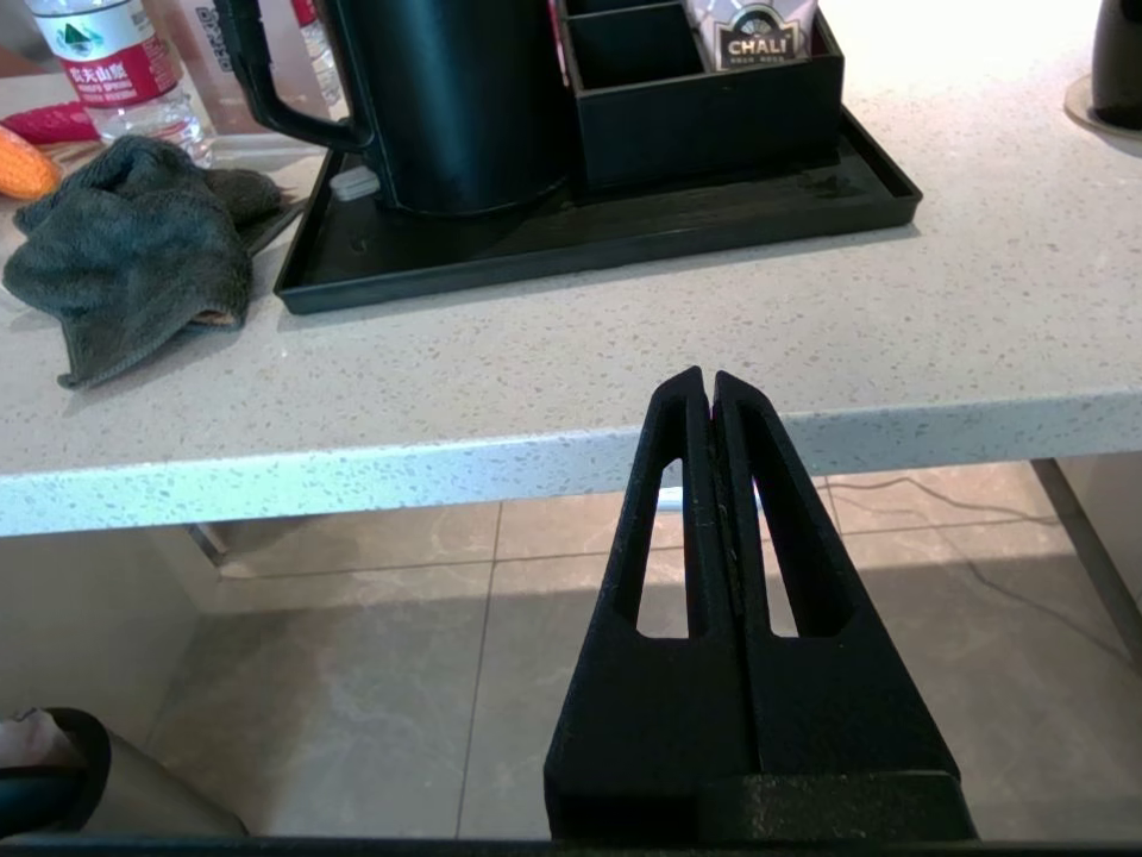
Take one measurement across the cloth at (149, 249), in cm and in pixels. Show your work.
True size: about 14.8 cm
Opposite edges: (44, 310), (271, 181)
Size in the image = sqrt((271 - 44)^2 + (310 - 181)^2) = 261 px
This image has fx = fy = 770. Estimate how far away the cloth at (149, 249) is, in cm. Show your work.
Distance = focal length * true size / size in the image = 770 * 14.8 / 261 = 43.7 cm
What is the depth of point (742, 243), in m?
0.430
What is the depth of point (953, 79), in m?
0.572
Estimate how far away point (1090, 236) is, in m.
0.410
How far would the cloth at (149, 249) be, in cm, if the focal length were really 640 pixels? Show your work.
Distance = focal length * true size / size in the image = 640 * 14.8 / 261 = 36.3 cm
